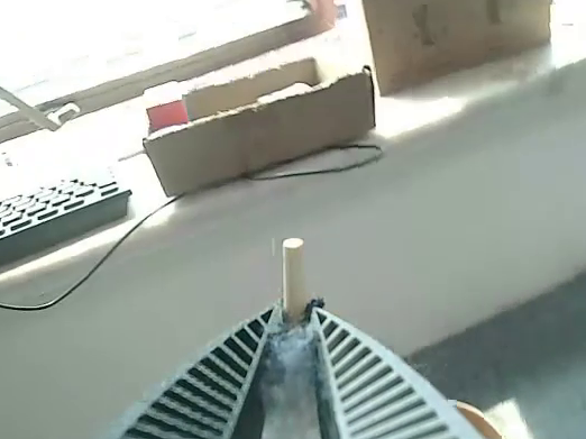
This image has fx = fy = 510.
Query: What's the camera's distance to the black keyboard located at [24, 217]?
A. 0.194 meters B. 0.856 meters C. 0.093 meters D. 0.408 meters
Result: D
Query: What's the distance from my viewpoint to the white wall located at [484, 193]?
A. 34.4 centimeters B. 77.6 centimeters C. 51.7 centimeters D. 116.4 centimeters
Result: C
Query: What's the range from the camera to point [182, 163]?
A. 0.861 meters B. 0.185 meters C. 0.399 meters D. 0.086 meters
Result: C
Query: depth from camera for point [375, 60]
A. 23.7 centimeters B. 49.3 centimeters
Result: B
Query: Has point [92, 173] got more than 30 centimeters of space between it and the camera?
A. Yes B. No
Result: A
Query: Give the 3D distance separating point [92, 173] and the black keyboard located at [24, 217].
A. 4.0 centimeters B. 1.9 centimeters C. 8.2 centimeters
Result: C
